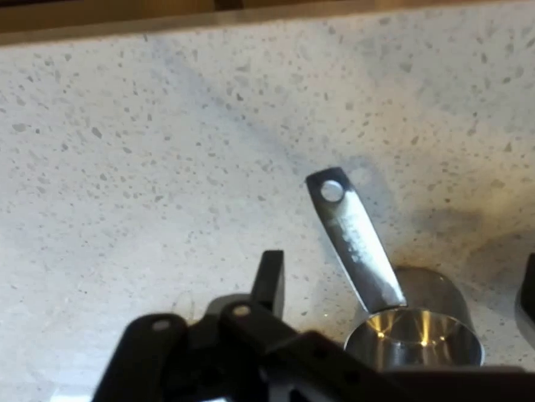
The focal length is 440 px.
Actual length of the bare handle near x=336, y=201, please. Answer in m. Somewhere around 0.07 meters.
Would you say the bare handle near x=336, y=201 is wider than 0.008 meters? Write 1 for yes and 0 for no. 1
